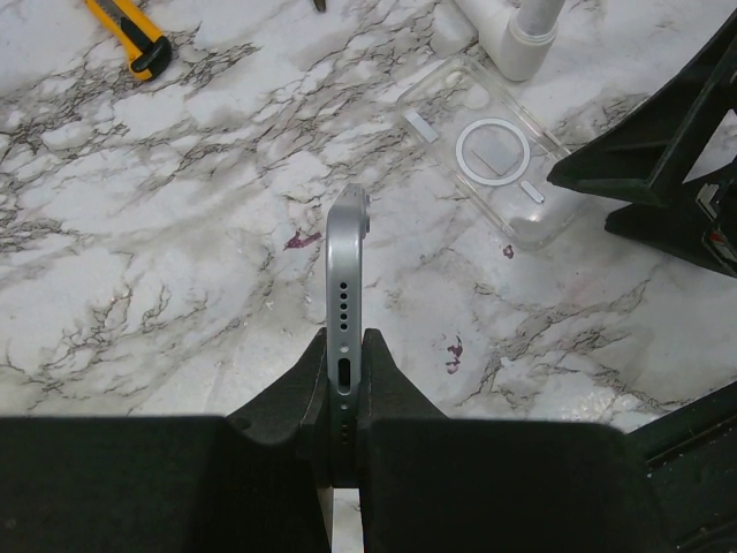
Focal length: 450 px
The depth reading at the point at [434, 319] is 30.8 cm.
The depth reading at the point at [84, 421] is 3.4 cm.
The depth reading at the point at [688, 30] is 35.5 cm.
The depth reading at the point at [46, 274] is 32.5 cm.
